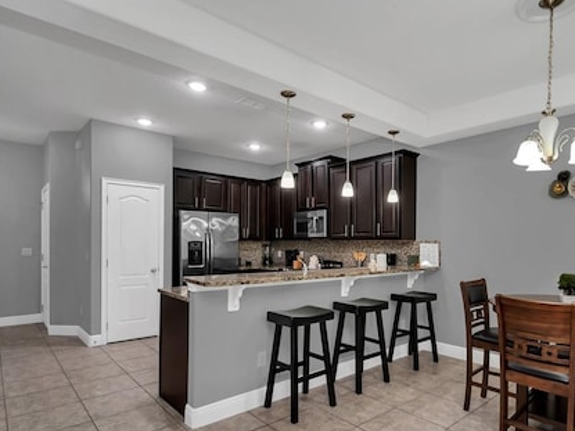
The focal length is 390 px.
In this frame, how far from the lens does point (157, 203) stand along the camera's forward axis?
5493 millimetres

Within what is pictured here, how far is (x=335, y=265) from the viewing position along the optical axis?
19.0ft

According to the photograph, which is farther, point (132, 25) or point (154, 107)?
point (154, 107)

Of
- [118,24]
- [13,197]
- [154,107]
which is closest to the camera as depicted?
[118,24]

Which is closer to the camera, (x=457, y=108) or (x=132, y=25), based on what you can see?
(x=132, y=25)

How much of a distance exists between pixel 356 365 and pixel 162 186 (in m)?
3.58

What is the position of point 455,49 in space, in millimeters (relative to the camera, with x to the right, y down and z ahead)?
(1299, -1268, 2995)

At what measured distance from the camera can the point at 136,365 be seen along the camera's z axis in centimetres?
423

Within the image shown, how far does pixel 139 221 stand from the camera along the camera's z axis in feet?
17.6

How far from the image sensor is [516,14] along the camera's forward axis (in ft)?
8.20

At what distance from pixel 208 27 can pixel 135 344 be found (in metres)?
3.93

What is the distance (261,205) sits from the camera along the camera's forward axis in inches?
271

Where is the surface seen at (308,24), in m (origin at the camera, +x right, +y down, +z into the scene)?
(0.16, -1.29, 2.79)

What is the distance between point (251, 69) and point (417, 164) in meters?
2.73

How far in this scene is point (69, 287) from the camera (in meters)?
5.64

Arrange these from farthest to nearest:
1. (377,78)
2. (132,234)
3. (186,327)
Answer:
(132,234) > (377,78) > (186,327)

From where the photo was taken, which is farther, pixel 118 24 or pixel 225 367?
pixel 225 367

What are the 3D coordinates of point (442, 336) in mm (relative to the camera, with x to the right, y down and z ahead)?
(1842, 1430, 4392)

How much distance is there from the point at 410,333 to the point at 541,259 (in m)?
1.50

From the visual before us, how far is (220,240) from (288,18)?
3931 mm

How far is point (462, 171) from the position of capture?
4.35m

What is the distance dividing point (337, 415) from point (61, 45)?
3.49 metres

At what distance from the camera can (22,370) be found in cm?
414
